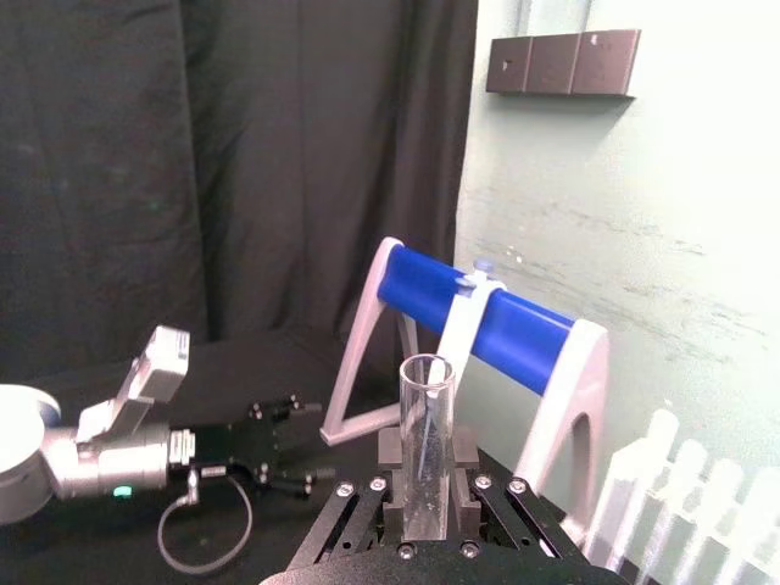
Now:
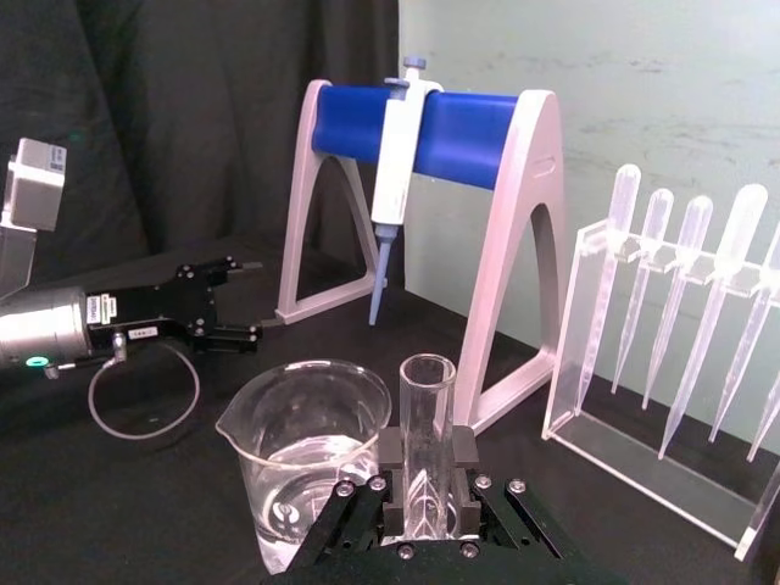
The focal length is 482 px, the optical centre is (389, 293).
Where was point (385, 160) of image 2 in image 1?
[447, 344]
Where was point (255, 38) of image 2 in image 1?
[334, 163]
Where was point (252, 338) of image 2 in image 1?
[308, 488]
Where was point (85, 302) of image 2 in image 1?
[170, 439]
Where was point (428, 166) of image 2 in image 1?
[485, 353]
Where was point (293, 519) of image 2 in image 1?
out of view
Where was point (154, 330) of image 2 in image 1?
[223, 469]
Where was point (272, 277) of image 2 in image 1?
[318, 385]
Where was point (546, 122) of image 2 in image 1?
[596, 352]
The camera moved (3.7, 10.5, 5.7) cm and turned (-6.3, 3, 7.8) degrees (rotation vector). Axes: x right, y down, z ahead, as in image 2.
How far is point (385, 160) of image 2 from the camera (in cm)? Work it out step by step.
Same point in image 1: (447, 344)
Lens distortion: small
Without the rotation = (447, 344) rotated by (6.3, -3, -7.8) degrees = (424, 284)
Disparity in y = 284 - 160 = 124 px
Pixels from centre = 284 - 293 = -9 px
Depth = (focal length * move down - pixels from centre * move ahead) / disparity = (482 * 10.5 - (-9) * 5.7) / 124 = (5061 - (-51.3)) / 124 = 5112.3 / 124 = 41.2 cm
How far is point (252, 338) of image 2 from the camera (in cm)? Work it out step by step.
Same point in image 1: (308, 488)
Lens distortion: small
Without the rotation = (308, 488) rotated by (6.3, -3, -7.8) degrees = (308, 441)
Disparity in y = 441 - 338 = 103 px
Pixels from centre = 441 - 293 = 148 px
Depth = (focal length * move down - pixels from centre * move ahead) / disparity = (482 * 10.5 - 148 * 5.7) / 103 = (5061 - 843.6) / 103 = 4217.4 / 103 = 40.9 cm
